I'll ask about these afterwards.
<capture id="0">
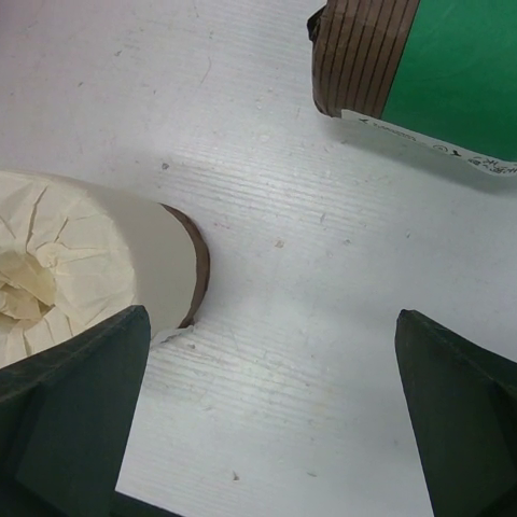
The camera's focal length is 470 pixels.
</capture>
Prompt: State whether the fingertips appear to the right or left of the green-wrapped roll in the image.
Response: Left

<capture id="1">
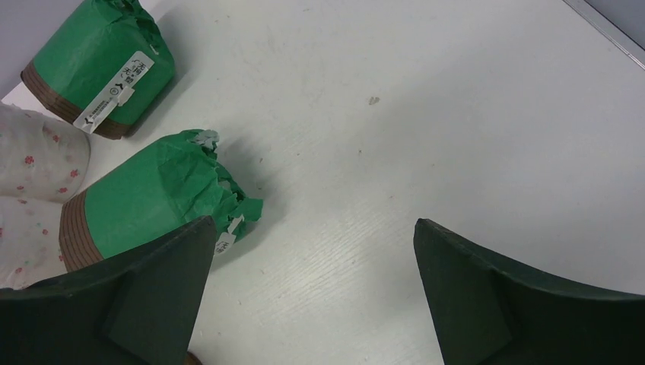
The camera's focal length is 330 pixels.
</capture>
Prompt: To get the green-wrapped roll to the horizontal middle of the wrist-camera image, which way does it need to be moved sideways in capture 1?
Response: Right

